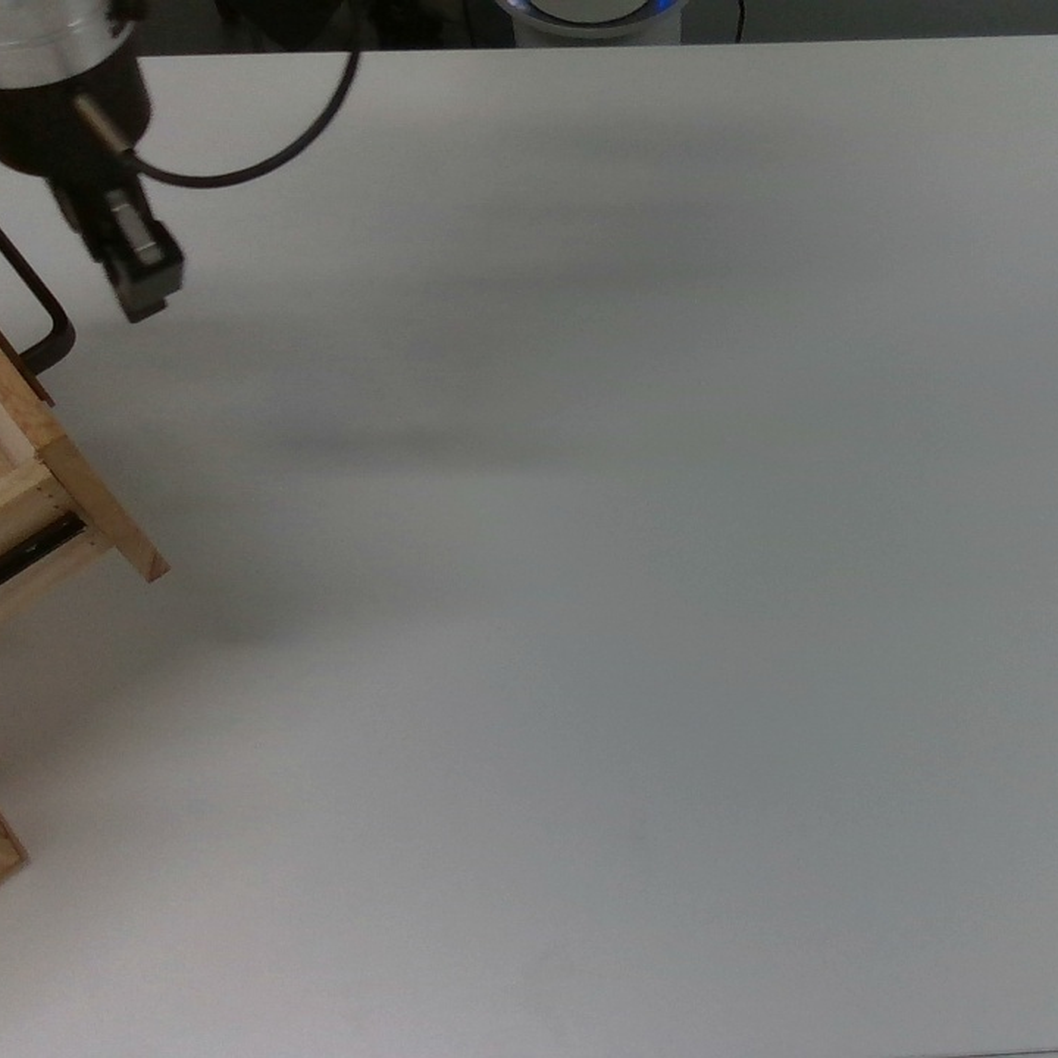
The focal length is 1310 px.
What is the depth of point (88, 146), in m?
0.57
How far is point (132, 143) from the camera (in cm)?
58.6
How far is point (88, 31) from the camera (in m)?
0.52
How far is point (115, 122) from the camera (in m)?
0.57
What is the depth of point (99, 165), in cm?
57.8
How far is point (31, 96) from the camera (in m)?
0.54
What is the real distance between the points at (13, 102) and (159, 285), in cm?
15.8
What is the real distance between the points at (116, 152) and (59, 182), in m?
0.06
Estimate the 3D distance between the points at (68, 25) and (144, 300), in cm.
19.0
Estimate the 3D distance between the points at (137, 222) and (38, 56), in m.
0.10
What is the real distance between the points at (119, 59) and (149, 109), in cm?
3.8
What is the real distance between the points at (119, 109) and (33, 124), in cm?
3.6
